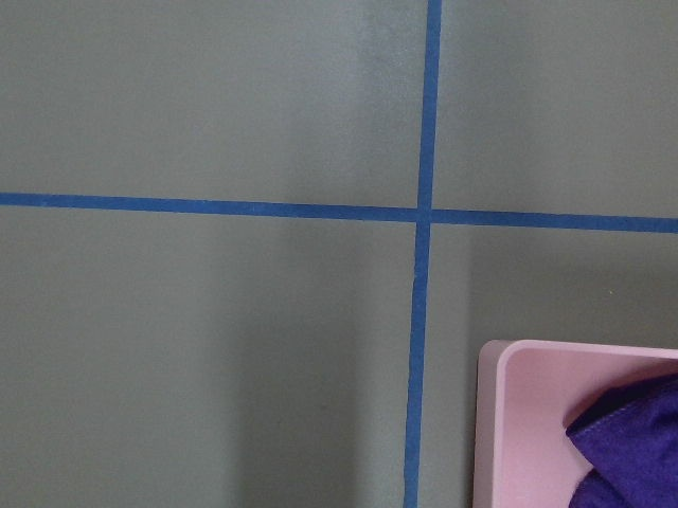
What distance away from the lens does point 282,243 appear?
1.163ft

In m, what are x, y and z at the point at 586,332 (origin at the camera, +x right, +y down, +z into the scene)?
(0.165, 0.054, 0.329)

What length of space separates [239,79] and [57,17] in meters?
0.161

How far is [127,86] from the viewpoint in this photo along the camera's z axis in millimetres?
376

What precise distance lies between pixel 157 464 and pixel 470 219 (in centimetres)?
28.2

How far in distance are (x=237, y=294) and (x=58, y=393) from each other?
0.154 metres

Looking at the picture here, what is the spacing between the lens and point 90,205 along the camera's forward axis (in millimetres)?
372

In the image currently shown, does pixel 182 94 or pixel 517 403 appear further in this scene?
pixel 182 94

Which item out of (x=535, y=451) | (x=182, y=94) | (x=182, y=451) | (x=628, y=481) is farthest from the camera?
(x=182, y=94)

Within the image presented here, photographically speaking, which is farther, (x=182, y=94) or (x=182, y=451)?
(x=182, y=94)

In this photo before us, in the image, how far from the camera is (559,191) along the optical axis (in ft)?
1.106

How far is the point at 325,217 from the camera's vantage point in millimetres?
353

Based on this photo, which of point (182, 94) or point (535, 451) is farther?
point (182, 94)

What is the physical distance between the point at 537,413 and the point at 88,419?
0.318 m

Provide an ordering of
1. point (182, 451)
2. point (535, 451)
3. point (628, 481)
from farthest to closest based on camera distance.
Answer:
point (182, 451), point (535, 451), point (628, 481)

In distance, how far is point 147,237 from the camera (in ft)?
1.200

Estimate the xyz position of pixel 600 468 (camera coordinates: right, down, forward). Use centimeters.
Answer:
(16.1, 13.4, 30.2)

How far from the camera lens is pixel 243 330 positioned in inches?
13.84

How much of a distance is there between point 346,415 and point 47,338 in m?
0.232

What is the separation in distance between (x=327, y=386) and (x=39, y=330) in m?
0.222

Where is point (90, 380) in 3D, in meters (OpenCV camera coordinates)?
(-0.184, 0.095, 0.361)

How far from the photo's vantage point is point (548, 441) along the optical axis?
0.325 m

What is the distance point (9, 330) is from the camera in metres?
0.372
